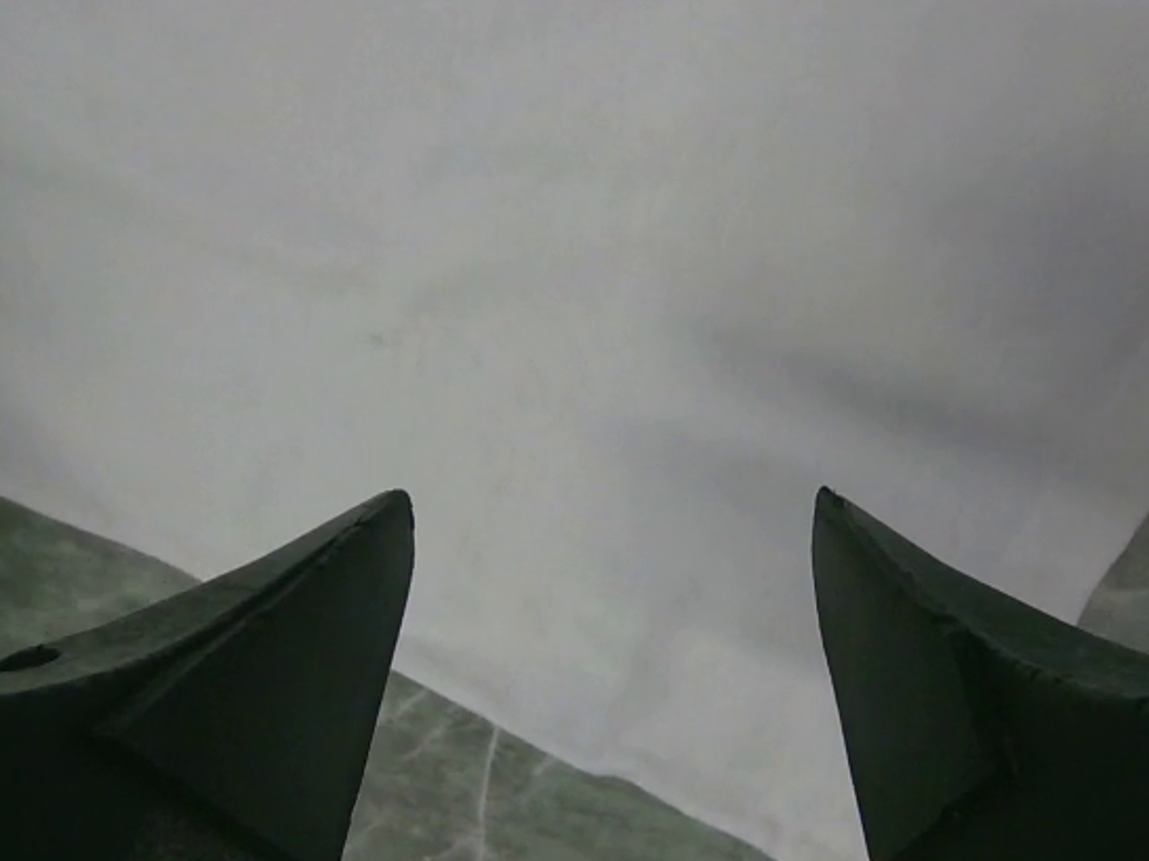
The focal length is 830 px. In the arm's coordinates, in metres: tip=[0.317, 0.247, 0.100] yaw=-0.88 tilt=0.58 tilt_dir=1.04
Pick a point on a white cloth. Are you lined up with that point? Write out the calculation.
White cloth: pixel (605, 230)
Going straight down, the gripper lands at: (689, 379)
Offset right in the image ≈ -0.023 m
Offset up in the image ≈ 0.040 m
Image right, in the arm's axes = (cos(yaw), sin(yaw)) = (cos(-0.88), sin(-0.88)) = (0.637, -0.771)
Image up, in the arm's axes = (-sin(yaw), cos(yaw)) = (0.771, 0.637)
Move = offset right · image right + offset up · image up = -0.023 · (0.637, -0.771) + 0.040 · (0.771, 0.637) = (0.016, 0.043) m
Target = tip + move = (0.317, 0.247) + (0.016, 0.043) = (0.333, 0.290) m
Distance to move = √(0.016² + 0.043²) = 0.046 m
Lined up (within 0.02 m)? 0.046 ≥ 0.02, so no
